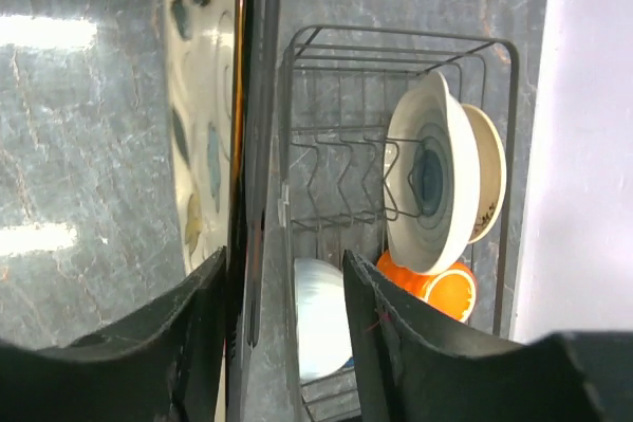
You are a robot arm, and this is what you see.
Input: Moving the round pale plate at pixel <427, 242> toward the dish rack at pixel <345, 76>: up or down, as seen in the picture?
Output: up
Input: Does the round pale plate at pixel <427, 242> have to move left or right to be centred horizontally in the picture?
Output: left
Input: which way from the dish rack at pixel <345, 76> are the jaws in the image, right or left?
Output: left
